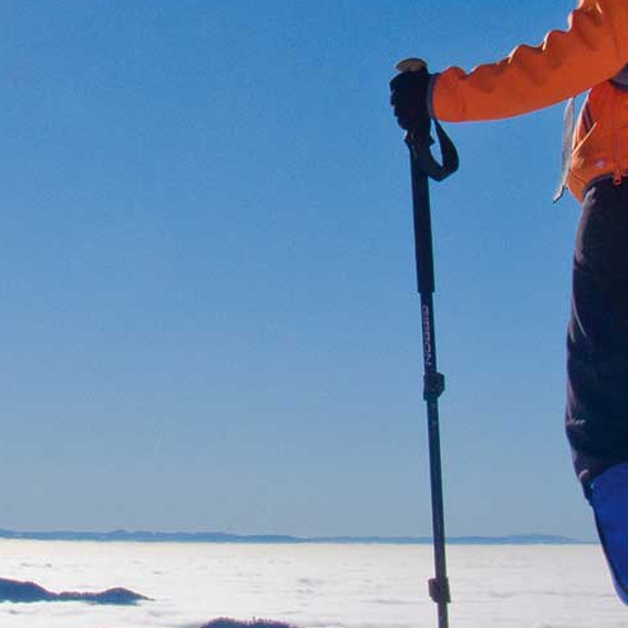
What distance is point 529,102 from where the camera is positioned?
301 cm

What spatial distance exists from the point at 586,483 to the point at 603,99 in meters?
1.12

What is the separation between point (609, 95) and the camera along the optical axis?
3284 mm

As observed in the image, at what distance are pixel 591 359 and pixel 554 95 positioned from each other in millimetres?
755

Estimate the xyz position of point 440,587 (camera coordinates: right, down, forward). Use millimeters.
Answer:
(370, 792, 3430)

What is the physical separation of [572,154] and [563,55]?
1.68ft

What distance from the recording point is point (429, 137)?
11.0 feet

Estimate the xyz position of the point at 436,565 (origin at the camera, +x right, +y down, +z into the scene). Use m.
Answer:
(0.36, 0.73, 3.45)

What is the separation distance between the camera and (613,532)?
3.24 m

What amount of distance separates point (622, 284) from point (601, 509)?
633 mm

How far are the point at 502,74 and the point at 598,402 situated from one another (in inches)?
37.9

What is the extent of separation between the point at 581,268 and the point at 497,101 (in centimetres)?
56

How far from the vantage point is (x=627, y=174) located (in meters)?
3.22

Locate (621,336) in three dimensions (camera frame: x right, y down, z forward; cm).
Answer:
(85, 6, 317)

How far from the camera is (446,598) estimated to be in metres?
3.43

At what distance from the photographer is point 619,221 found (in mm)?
3191

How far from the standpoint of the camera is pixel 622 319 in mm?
3175

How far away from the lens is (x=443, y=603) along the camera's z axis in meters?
3.43
